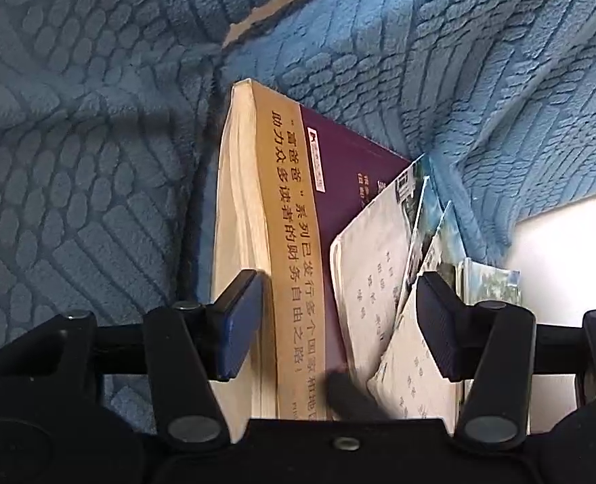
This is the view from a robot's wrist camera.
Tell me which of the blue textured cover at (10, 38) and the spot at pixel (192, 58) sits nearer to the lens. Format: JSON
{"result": "blue textured cover at (10, 38)"}

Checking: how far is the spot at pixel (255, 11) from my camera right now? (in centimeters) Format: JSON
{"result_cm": 20.7}

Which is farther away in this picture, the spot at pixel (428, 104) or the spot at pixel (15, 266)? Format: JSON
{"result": "spot at pixel (428, 104)"}

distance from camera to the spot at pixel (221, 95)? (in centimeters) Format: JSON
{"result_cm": 22.6}

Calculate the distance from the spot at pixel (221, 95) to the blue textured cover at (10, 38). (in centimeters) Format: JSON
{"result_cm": 10.3}

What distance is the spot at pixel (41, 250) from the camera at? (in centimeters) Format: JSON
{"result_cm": 16.1}

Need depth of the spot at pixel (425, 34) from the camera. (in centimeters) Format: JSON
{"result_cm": 20.3}

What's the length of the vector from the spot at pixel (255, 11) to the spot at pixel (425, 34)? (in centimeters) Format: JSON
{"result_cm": 7.7}

